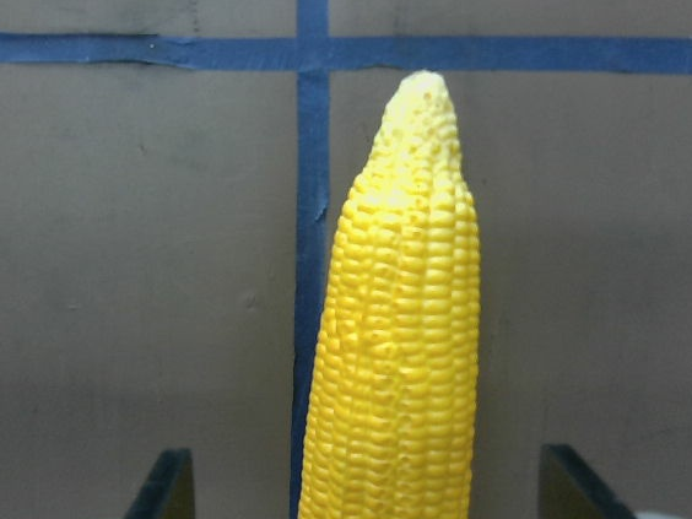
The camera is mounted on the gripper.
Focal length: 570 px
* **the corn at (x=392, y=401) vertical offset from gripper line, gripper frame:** up 0.8 inches
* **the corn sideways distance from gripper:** right 0.3 inches
